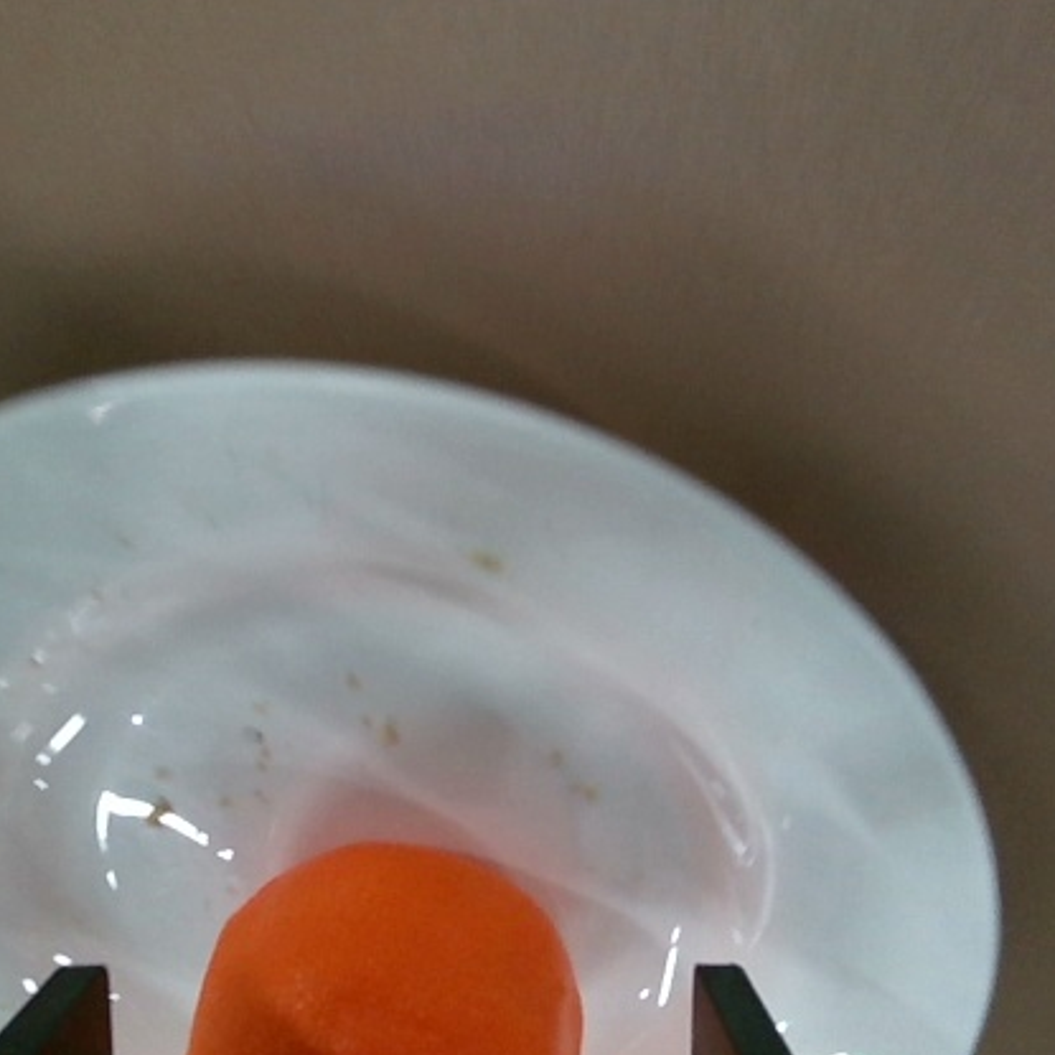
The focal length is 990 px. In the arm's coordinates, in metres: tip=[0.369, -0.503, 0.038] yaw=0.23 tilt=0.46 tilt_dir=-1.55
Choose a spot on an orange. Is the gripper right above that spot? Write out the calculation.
Orange: pixel (387, 1028)
Spot straight below the gripper: (403, 985)
Offset right in the picture ≈ -0.001 m
Offset up in the picture ≈ 0.001 m
Picture right, in the arm's axes = (cos(yaw), sin(yaw)) = (cos(0.23), sin(0.23)) = (0.974, 0.228)
Picture up, in the arm's axes = (-sin(yaw), cos(yaw)) = (-0.228, 0.974)
Move = offset right · picture right + offset up · picture up = -0.001 · (0.974, 0.228) + 0.001 · (-0.228, 0.974) = (-0.001, 0.001) m
Goal = tip + move = (0.369, -0.503) + (-0.001, 0.001) = (0.368, -0.502) m
Length of the move = √((-0.001)² + 0.001²) = 0.001 m
Lined up (within 0.02 m)? 0.001 < 0.02, so yes
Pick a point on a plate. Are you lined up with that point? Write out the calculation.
Plate: pixel (148, 639)
Spot straight below the gripper: (403, 985)
Offset right in the picture ≈ -0.048 m
Offset up in the picture ≈ 0.044 m
Picture right, in the arm's axes = (cos(yaw), sin(yaw)) = (cos(0.23), sin(0.23)) = (0.974, 0.228)
Picture up, in the arm's axes = (-sin(yaw), cos(yaw)) = (-0.228, 0.974)
Move = offset right · picture right + offset up · picture up = -0.048 · (0.974, 0.228) + 0.044 · (-0.228, 0.974) = (-0.057, 0.032) m
Goal = tip + move = (0.369, -0.503) + (-0.057, 0.032) = (0.312, -0.471) m
Length of the move = √((-0.057)² + 0.032²) = 0.065 m
Lined up (within 0.02 m)? 0.065 ≥ 0.02, so no
